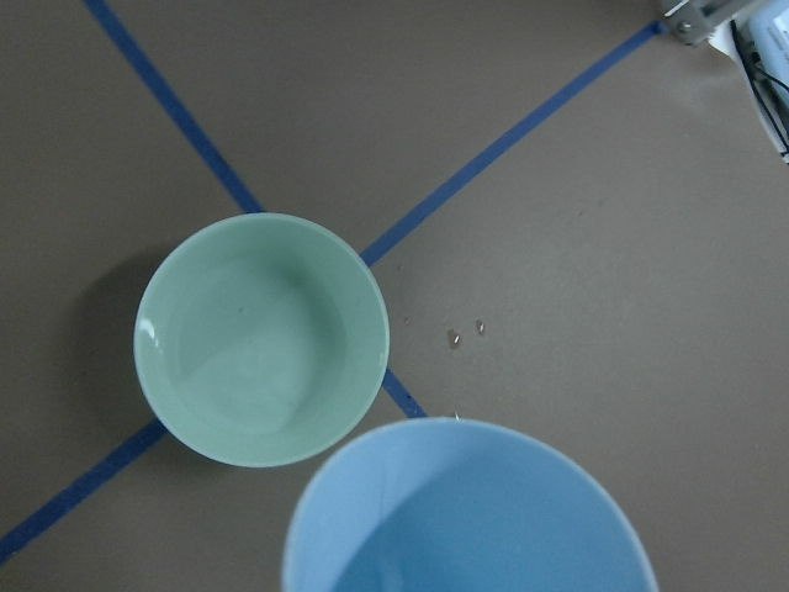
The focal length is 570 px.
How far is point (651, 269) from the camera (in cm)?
41.5
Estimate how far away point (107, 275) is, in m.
0.29
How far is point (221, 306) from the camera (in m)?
0.30
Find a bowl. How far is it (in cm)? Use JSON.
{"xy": [261, 327], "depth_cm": 30.9}
